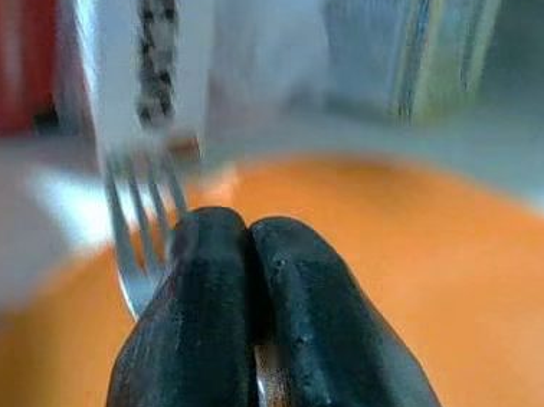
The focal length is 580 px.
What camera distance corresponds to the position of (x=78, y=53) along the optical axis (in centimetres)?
21.5

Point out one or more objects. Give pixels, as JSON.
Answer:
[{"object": "silver metal fork", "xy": [143, 223]}]

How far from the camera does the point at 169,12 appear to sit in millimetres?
203

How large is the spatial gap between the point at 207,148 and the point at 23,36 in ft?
0.29

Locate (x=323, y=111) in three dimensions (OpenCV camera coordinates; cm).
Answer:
(2.5, -4.7, 29.9)

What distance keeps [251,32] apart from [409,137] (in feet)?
0.33

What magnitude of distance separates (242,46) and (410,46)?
8.8cm

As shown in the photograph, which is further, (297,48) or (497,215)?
(297,48)

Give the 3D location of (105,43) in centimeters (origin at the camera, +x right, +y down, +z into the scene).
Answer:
(-5.9, -5.7, 20.0)

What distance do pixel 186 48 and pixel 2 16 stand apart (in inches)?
3.11

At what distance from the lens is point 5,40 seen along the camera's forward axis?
0.23 m

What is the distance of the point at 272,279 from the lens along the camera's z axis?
0.257ft

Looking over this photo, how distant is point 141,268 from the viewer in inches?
6.36

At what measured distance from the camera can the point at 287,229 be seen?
0.09m

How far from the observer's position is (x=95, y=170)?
0.23 m

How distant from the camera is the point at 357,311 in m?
0.07

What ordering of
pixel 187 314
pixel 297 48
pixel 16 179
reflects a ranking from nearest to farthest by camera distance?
pixel 187 314 → pixel 16 179 → pixel 297 48

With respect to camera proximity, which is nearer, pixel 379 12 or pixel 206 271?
pixel 206 271
